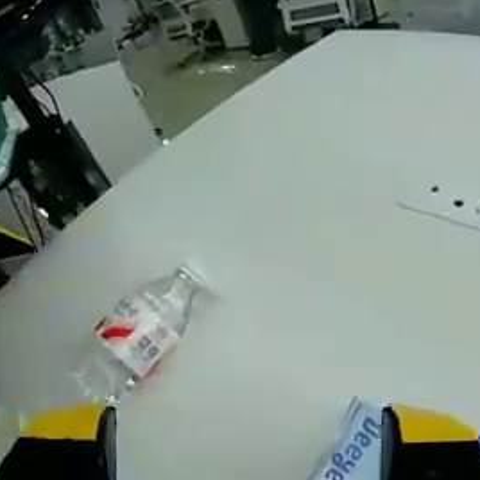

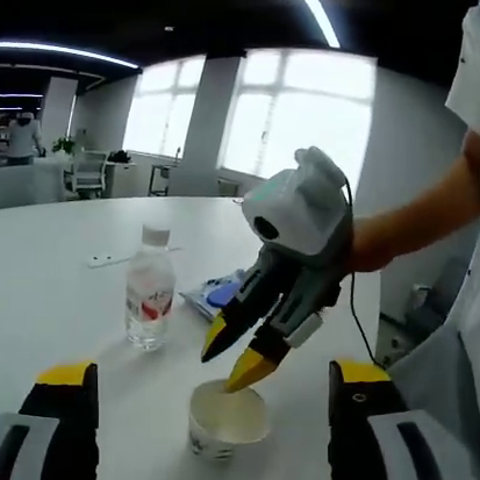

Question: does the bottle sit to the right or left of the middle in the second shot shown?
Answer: Left

